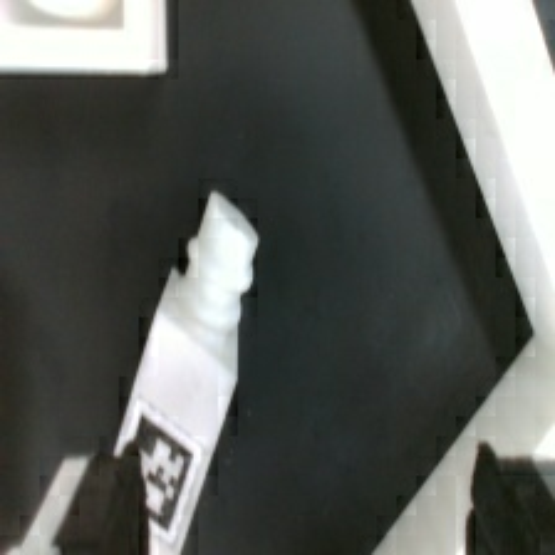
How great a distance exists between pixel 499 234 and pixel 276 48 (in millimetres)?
104

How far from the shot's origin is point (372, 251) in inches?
6.51

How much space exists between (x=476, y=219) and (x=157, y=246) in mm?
134

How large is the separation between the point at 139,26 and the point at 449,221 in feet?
0.417

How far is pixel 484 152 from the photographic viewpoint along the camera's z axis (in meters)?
0.152

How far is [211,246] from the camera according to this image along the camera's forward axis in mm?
135

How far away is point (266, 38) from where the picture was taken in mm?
149

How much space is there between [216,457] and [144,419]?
4.5 cm

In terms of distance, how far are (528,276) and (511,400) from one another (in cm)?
3.3

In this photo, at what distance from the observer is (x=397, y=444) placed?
0.181 meters

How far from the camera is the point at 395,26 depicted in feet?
0.500

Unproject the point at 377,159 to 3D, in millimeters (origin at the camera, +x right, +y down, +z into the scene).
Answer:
(39, -26, 160)

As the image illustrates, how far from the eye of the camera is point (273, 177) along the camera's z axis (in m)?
0.157

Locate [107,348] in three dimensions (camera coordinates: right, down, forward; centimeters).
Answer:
(-7.1, 1.7, 16.1)

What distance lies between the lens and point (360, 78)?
15.4 cm

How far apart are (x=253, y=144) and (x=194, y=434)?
6.6 cm

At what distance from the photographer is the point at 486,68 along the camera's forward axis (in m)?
0.135

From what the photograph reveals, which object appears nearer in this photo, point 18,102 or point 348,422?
point 18,102

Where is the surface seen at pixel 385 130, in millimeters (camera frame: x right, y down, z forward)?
(42, -33, 158)

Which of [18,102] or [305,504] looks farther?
[305,504]
